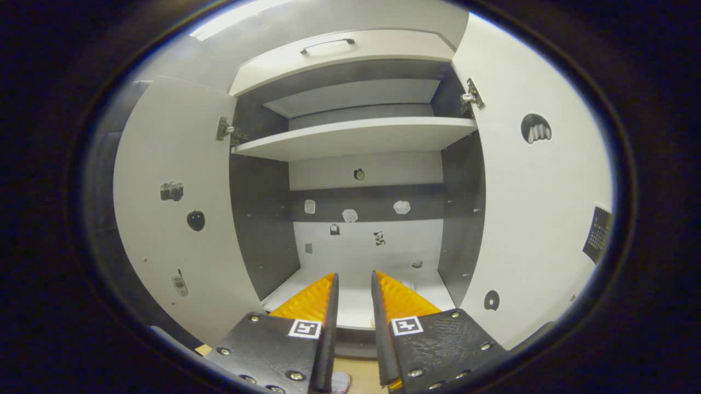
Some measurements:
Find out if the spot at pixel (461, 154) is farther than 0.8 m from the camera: No
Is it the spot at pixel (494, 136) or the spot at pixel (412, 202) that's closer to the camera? The spot at pixel (494, 136)
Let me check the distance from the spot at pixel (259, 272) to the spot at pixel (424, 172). 0.593 m
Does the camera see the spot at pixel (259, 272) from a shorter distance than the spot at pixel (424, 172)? Yes
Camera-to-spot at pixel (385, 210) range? 0.560 m
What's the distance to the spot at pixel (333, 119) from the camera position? 0.542 m
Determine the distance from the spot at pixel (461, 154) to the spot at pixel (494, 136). 0.170 m
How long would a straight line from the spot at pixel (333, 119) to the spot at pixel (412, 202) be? 0.415 m
